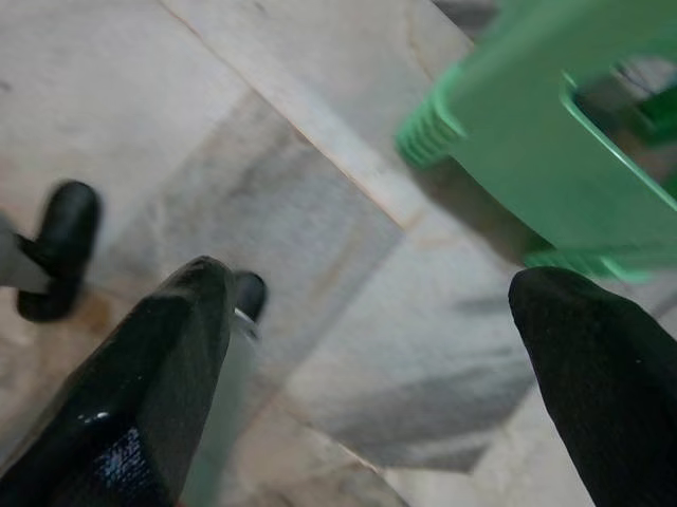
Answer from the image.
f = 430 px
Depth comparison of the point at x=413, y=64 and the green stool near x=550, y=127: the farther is the point at x=413, y=64.
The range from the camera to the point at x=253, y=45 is 62cm.
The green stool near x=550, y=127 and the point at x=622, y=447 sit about 37cm from each other.
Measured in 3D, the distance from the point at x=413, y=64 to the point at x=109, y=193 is 48cm.
